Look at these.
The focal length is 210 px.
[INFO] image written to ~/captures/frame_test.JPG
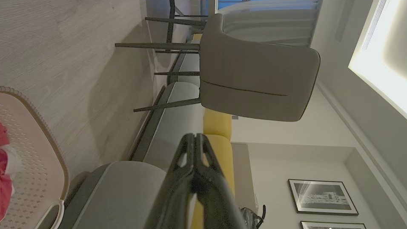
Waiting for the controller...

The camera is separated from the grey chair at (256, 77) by 38.1 in.
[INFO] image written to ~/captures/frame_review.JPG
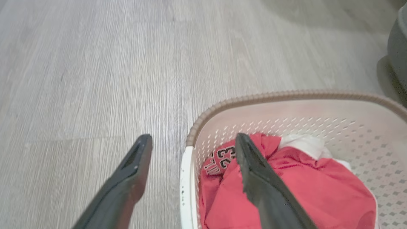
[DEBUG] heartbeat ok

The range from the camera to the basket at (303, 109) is 11.8 in.
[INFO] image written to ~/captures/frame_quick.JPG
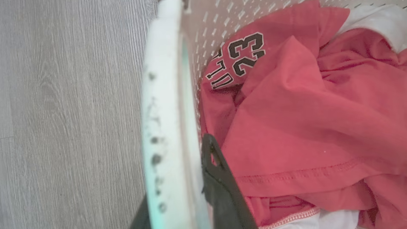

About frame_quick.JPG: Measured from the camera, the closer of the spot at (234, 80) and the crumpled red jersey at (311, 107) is the crumpled red jersey at (311, 107).
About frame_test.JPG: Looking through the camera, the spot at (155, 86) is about 63.1 in away.
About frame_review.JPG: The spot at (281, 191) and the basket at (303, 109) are 10.0 in apart.
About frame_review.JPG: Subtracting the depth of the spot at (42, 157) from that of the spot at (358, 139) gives -2.1 in.
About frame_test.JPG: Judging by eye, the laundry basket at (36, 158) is 17.8 in from the camera.
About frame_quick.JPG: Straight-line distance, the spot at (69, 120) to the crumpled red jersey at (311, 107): 15.4 in.
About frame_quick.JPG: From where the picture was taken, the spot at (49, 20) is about 14.7 in away.
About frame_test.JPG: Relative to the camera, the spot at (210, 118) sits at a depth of 94.6 in.
